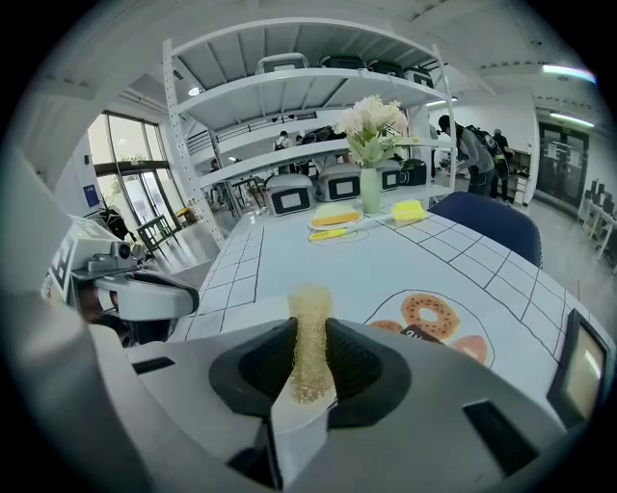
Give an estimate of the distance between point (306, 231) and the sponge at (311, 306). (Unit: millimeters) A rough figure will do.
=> Approximately 291 mm
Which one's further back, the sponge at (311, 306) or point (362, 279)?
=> Point (362, 279)
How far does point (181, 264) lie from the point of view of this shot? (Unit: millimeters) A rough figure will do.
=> Approximately 1611 mm
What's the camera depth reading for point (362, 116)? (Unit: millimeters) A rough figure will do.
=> Approximately 221 mm
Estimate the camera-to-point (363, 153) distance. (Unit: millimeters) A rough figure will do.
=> Approximately 303 mm
